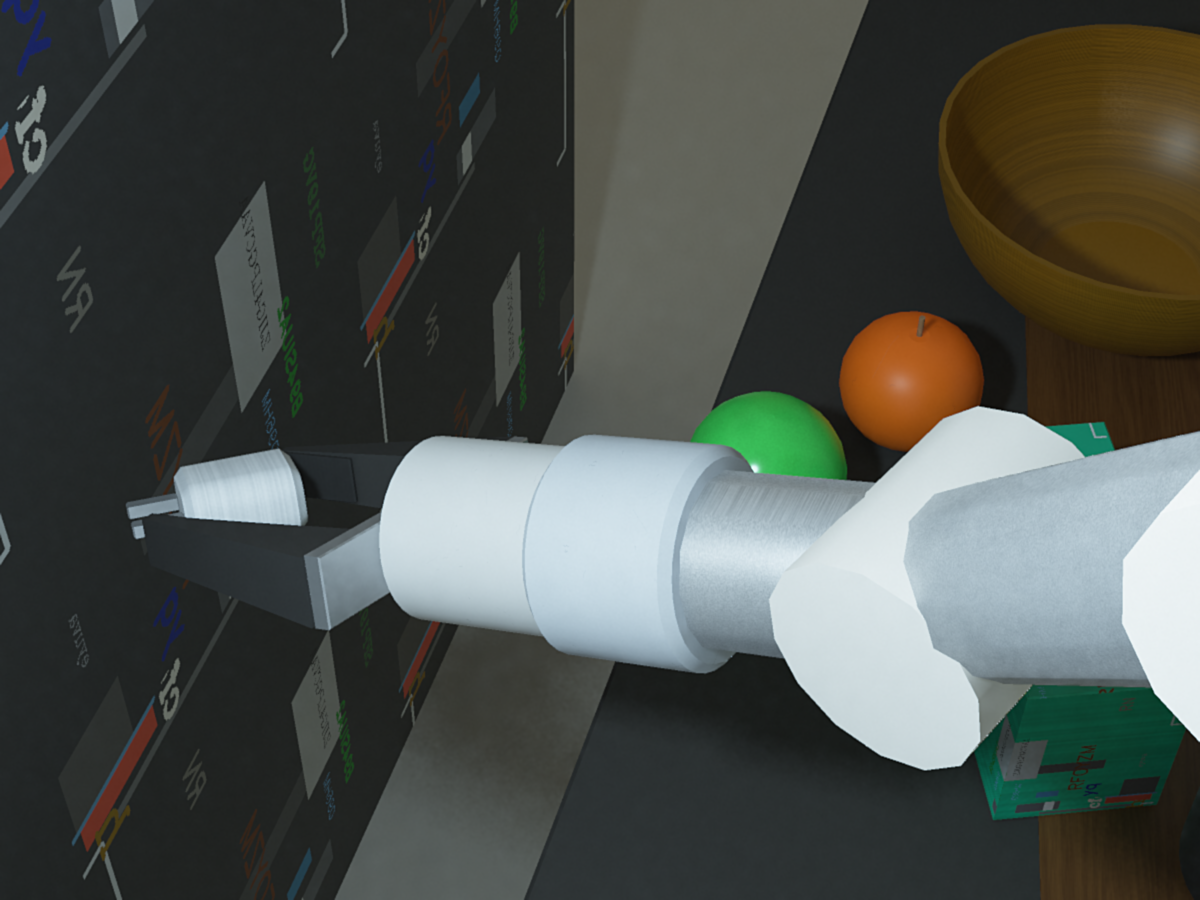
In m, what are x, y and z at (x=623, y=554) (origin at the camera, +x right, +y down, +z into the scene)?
(0.007, 0.029, 0.576)

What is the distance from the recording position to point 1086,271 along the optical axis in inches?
38.29

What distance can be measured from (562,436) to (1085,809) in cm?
100.8

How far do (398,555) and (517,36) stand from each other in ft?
2.726

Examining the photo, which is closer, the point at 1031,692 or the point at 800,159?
the point at 1031,692

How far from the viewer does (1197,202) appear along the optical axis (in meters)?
0.991

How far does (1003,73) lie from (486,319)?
1.925ft

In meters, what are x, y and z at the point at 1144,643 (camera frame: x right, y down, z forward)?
(0.094, 0.033, 0.357)

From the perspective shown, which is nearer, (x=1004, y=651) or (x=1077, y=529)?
(x=1077, y=529)

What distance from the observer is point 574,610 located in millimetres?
590

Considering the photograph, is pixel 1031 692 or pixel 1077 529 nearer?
pixel 1077 529

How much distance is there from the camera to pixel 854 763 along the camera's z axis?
0.793 meters

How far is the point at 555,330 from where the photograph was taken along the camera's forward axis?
170.1 centimetres

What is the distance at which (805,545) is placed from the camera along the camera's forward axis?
557 millimetres

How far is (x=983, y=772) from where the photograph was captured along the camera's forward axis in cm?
78.4

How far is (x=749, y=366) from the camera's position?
93.5cm

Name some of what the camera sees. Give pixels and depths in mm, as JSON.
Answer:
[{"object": "plug", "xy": [232, 492], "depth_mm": 680}]

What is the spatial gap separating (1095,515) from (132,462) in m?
0.618
